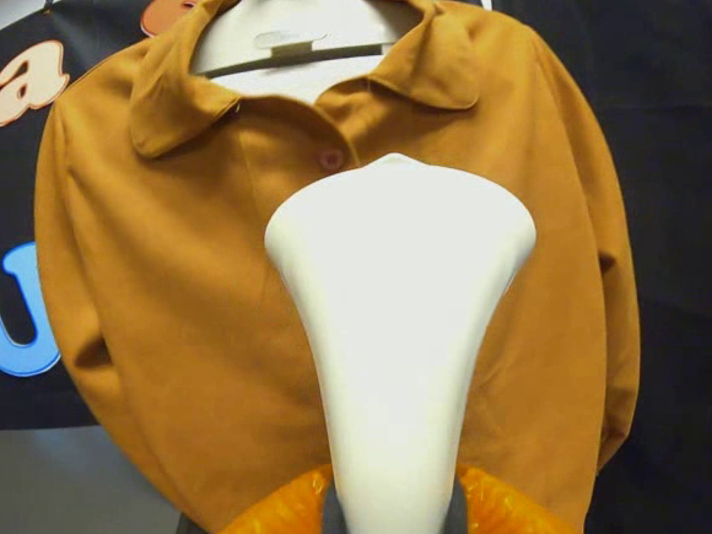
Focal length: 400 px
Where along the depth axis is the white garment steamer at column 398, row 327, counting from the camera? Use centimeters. Close to 11.3 cm.
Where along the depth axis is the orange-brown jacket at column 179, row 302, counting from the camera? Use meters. Looks like 0.219 m.
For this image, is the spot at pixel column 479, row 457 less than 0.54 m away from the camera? Yes.
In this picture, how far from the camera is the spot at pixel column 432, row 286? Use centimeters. 11.6 cm from the camera.
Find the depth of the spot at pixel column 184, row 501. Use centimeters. Around 22.6 cm.
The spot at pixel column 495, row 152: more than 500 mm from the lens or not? No.
